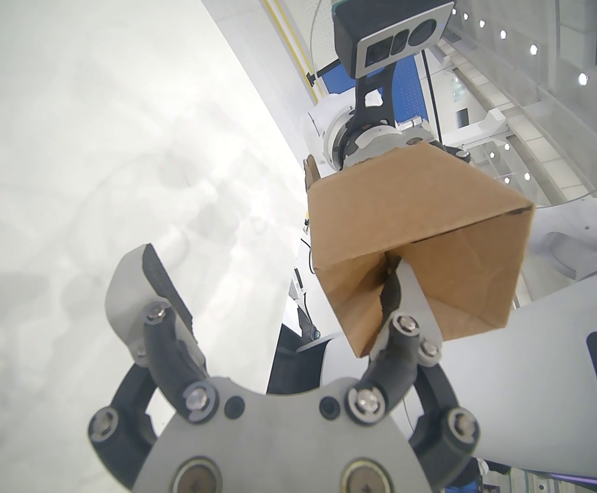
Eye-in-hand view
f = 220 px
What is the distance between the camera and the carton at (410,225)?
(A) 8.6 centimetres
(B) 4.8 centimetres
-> A
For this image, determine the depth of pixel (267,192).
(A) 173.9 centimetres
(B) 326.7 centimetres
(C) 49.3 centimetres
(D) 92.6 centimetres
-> C
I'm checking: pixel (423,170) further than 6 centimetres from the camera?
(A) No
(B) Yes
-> B
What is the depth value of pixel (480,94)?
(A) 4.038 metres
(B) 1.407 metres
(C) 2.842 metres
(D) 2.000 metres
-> A
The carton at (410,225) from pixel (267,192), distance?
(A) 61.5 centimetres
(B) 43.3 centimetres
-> B
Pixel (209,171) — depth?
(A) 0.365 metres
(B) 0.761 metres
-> A
